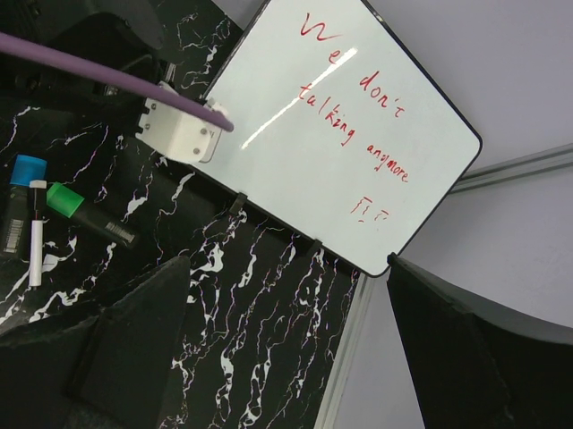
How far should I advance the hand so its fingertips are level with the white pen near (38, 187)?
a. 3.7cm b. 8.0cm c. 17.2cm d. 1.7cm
c.
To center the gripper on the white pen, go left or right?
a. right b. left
b.
